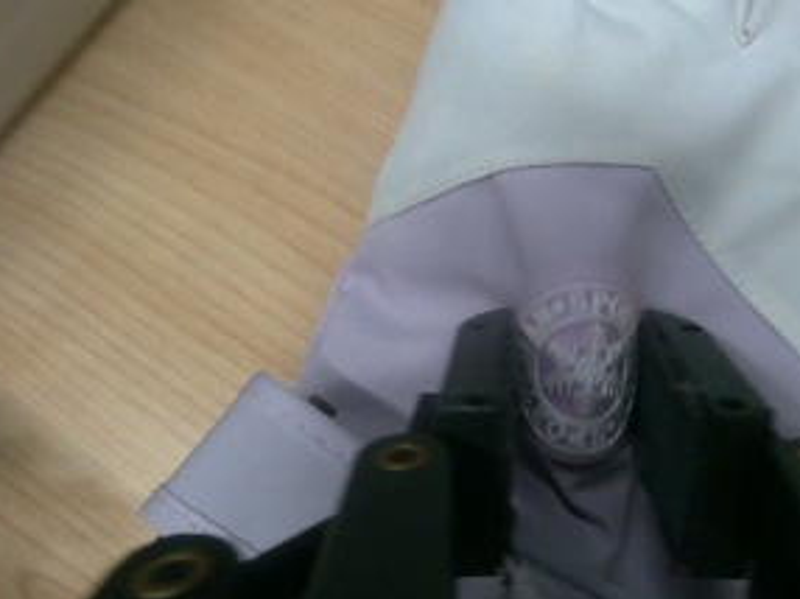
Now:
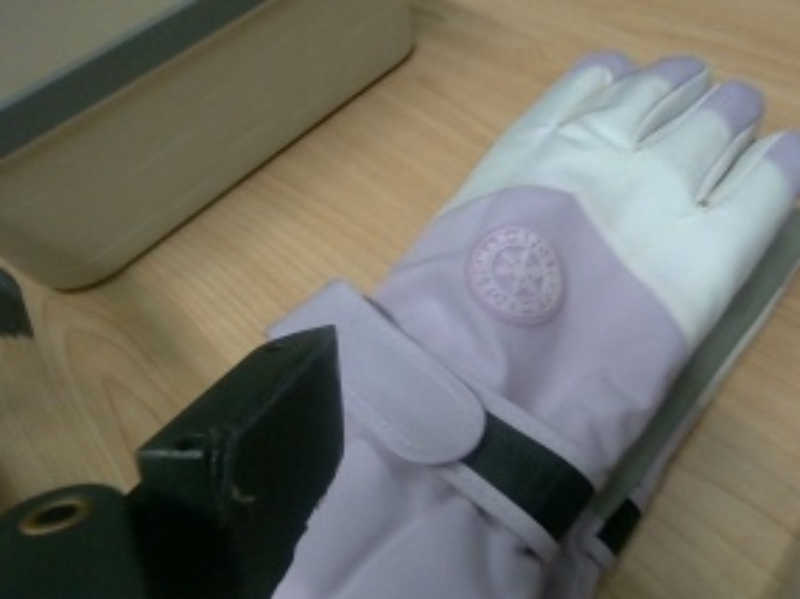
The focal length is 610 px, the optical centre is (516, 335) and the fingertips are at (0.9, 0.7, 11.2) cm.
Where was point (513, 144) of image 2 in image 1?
[488, 46]
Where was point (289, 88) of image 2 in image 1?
out of view
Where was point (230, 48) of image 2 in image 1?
out of view
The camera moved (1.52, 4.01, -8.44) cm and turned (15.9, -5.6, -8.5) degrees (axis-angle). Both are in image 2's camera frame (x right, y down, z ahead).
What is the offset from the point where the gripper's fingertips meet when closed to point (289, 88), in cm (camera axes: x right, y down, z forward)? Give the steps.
Same point in image 1: out of view, so can't triangulate
Estimated depth ~ 30.8 cm
Right of the camera = (x - centre x) * depth / focal length = (289 - 516) * 30.8 / 610 = -11.5 cm
Down from the camera = (y - centre y) * depth / focal length = (88 - 335) * 30.8 / 610 = -12.5 cm
From the fingertips = (right, down, depth) - fingertips = (-11.5, -12.5, 30.8) - (0.9, 0.7, 11.2) = (-12.4, -13.2, 19.6) cm
Between the fingers? no
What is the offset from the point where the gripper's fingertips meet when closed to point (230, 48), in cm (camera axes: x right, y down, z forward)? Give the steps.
Same point in image 1: out of view, so can't triangulate
Estimated depth ~ 27.2 cm
Right of the camera ~ -12.9 cm
Down from the camera ~ -12.9 cm
From the fingertips = (right, down, depth) - fingertips = (-12.9, -12.9, 27.2) - (0.9, 0.7, 11.2) = (-13.8, -13.6, 16.0) cm
Between the fingers? no
